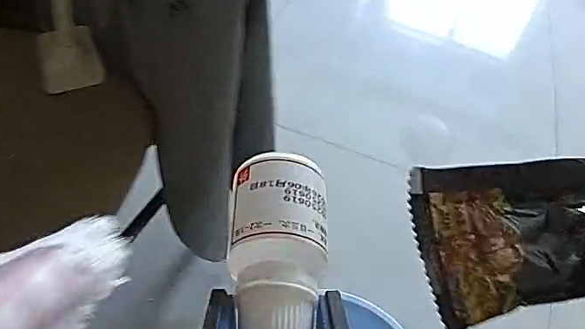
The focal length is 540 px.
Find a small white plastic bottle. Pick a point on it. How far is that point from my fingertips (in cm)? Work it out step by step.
Where the fingertips would meet: pixel (275, 313), depth ≈ 13.1 cm
Small white plastic bottle: pixel (279, 189), depth ≈ 12.8 cm
Ahead = object depth - fingertip depth = 12.8 - 13.1 = -0.3 cm
Right of the fingertips ≈ 0.1 cm
Down from the fingertips ≈ -3.1 cm
Total distance = √(ahead² + right² + down²) = √((-0.3)² + 0.1² + (-3.1)²) = 3.1 cm
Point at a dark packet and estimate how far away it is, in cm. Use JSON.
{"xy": [501, 232], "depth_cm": 16.0}
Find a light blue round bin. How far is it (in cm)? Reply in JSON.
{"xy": [371, 326], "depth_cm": 62.6}
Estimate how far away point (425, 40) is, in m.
1.395
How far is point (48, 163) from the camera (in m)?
0.511
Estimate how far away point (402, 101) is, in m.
1.229
